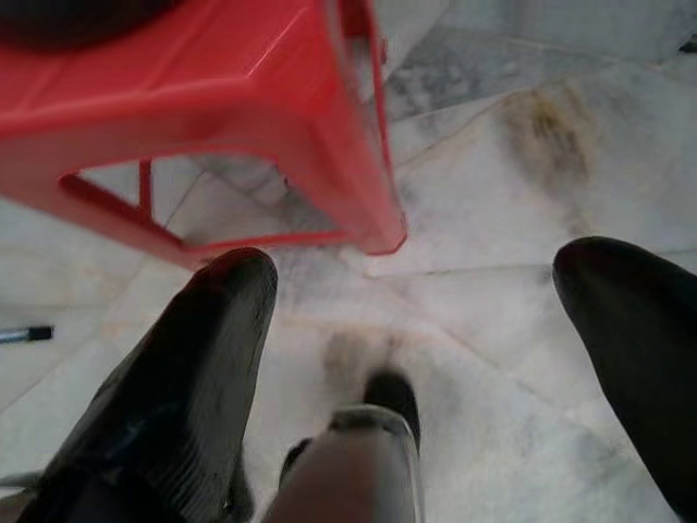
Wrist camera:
The z-distance from the camera to the surface at (x=542, y=470) is 58.2 cm.
Of the surface at (x=320, y=304) and the surface at (x=25, y=184), the one with the larger depth is the surface at (x=320, y=304).
From the viewpoint of this photo, the surface at (x=404, y=243) is 63.1 cm away.
Of the surface at (x=660, y=100) and the surface at (x=261, y=22), the one farther from the camera is the surface at (x=660, y=100).
